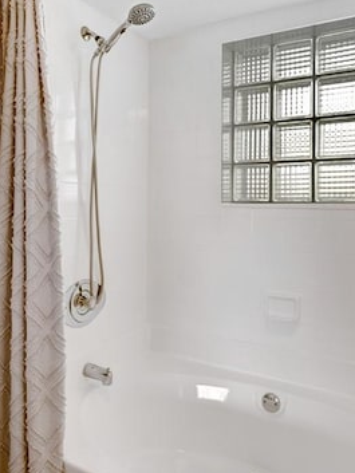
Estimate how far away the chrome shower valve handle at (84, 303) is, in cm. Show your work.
Endpoints: (84, 279), (84, 326)
Physical size ≈ 21.2 cm
Size in pixels = 326 - 279 = 47 px
Focal length ≈ 430 px
Distance from the camera = focal length × physical size / size in pixels = 430 × 21.2 / 47 = 194.0 cm
